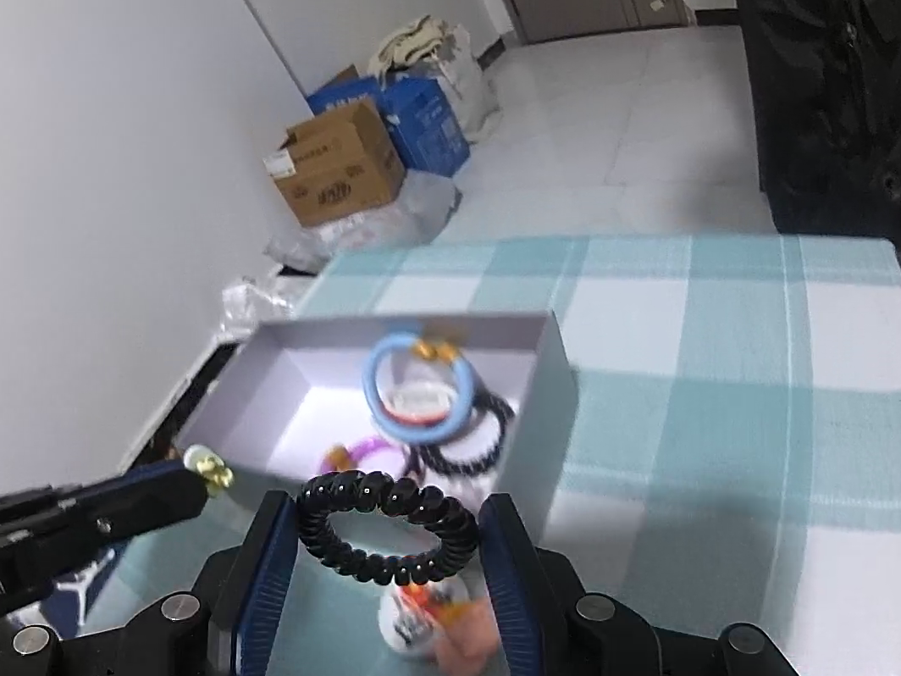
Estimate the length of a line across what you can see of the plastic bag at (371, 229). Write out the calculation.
Physical size ≈ 44.7 cm
Edges: (294, 267), (456, 188)
Size in the image = sqrt((456 - 294)^2 + (267 - 188)^2) = 180 px
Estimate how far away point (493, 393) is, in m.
0.267
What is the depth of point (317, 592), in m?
0.237
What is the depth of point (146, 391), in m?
1.079
